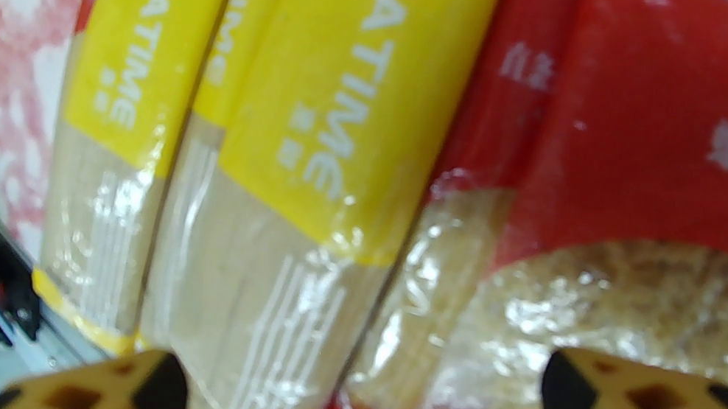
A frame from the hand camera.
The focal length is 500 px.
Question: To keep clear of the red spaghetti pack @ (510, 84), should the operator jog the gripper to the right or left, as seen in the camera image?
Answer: Left.

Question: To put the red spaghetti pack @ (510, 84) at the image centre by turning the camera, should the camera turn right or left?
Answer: Right.

